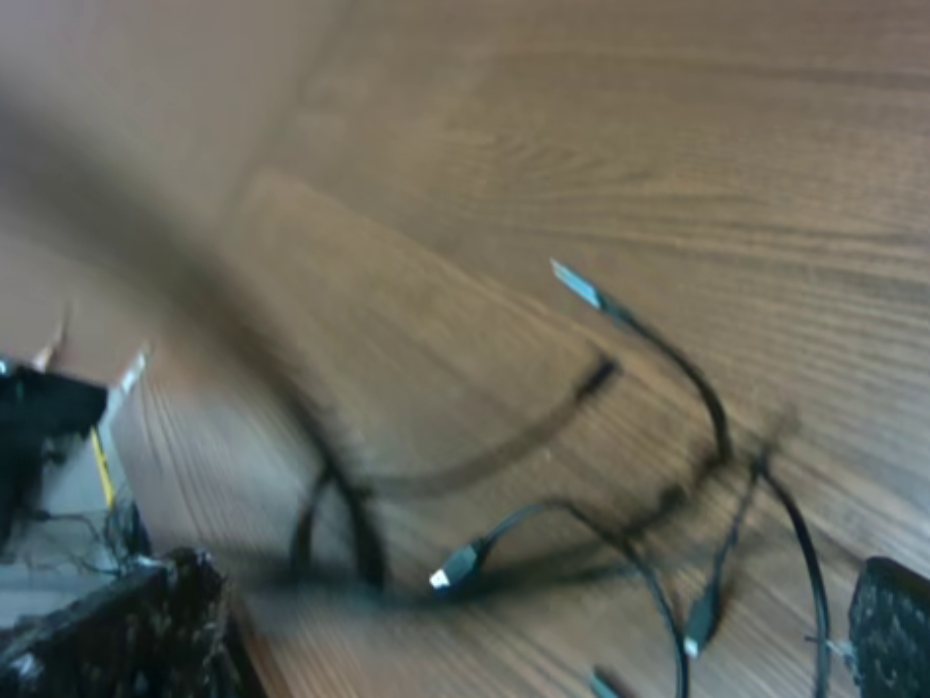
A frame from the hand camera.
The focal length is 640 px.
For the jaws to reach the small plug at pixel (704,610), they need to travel 0.079 meters to the right, 0.180 meters down and 0.166 meters forward.
